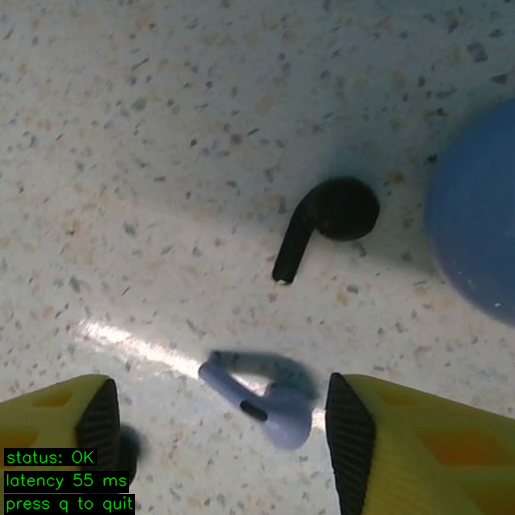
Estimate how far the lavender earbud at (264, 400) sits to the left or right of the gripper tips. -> Right 11 millimeters.
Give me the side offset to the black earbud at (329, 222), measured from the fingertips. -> Right 25 millimeters.
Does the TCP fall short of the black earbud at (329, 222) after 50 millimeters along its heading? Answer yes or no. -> No.
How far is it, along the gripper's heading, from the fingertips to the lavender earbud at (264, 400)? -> About 25 millimeters.
